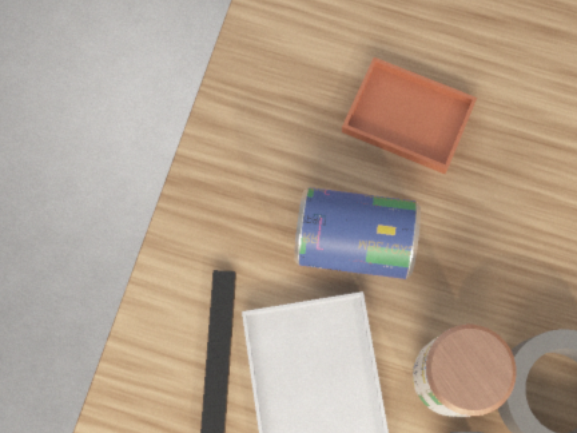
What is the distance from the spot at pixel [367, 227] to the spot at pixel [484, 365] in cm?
15.8

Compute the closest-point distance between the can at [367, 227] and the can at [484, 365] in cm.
6.1

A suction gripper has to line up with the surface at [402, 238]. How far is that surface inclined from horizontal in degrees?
13

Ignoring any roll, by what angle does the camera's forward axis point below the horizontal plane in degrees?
75

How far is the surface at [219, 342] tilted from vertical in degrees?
90

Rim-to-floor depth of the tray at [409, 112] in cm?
1.2

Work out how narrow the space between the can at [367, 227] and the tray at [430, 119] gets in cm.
5.3

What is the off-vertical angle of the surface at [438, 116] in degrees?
90

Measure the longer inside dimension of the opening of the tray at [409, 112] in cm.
10.6

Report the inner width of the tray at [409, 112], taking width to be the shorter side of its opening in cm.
7.5

